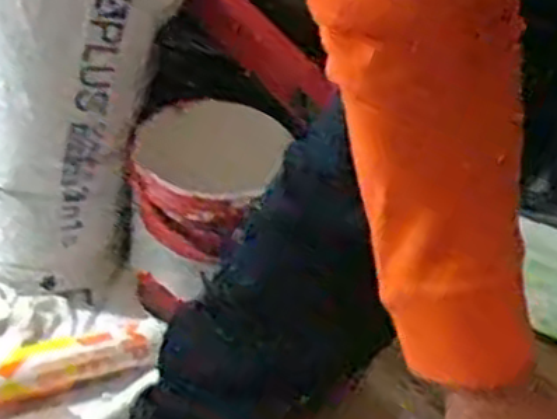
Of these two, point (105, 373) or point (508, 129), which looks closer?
point (508, 129)

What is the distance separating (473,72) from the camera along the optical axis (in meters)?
0.51

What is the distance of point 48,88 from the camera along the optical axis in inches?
34.89

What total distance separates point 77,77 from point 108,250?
0.23 metres

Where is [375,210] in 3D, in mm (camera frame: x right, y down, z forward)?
(53, 1, 541)

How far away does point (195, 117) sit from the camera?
3.208 feet

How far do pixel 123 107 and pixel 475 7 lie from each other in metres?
0.49

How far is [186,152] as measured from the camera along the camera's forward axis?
0.98 m

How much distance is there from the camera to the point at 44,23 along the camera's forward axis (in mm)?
856

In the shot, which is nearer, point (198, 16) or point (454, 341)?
point (454, 341)

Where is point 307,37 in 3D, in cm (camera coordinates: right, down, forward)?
(3.0, -18.2, 103.3)

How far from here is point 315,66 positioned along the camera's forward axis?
3.408 ft

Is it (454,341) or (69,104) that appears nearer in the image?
(454,341)

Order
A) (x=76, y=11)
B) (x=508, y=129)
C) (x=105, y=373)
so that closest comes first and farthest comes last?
(x=508, y=129) → (x=76, y=11) → (x=105, y=373)

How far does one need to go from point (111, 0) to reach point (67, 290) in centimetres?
33.5

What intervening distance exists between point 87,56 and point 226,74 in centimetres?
15.8

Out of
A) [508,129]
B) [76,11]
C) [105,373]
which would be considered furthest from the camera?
[105,373]

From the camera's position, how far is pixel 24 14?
852 mm

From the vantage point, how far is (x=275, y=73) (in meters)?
1.01

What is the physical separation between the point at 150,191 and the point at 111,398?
0.20 metres

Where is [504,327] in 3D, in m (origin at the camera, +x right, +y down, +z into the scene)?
(0.122, 0.063, 0.545)

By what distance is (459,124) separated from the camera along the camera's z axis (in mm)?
511
